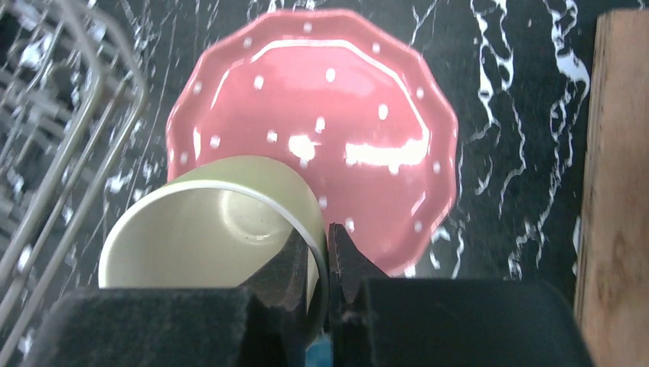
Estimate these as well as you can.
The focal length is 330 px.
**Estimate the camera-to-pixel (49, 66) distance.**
23.9 cm.

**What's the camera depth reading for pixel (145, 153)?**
24.6 cm.

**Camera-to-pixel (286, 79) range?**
22.8 cm.

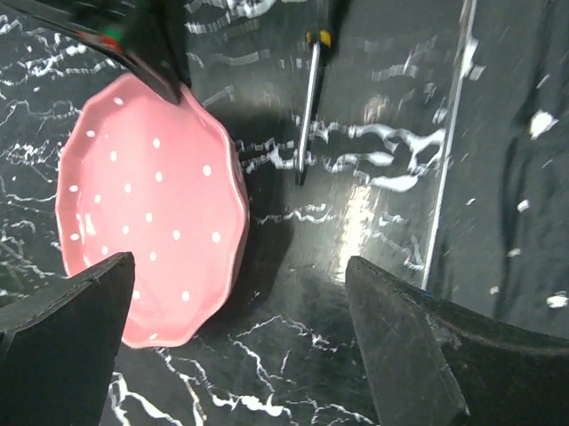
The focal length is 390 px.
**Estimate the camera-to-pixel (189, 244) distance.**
26.6 cm.

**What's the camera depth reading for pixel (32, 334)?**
7.3 cm.

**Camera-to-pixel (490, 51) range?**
24.7 cm.

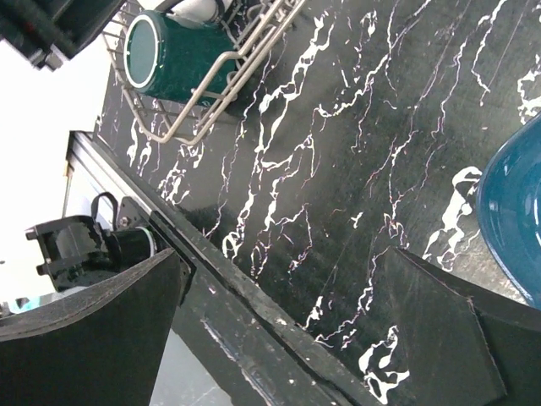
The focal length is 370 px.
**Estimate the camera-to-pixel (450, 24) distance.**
26.6 cm.

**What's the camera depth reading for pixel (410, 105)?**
28.9 cm.

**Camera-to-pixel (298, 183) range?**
36.8 cm.

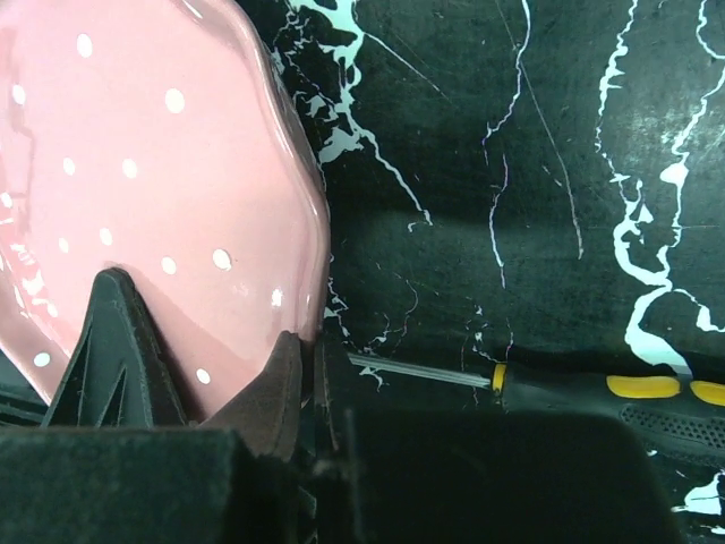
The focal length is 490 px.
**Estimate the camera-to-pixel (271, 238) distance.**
14.4 cm.

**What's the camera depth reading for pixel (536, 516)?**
3.1 cm.

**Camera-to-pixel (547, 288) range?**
19.7 cm.

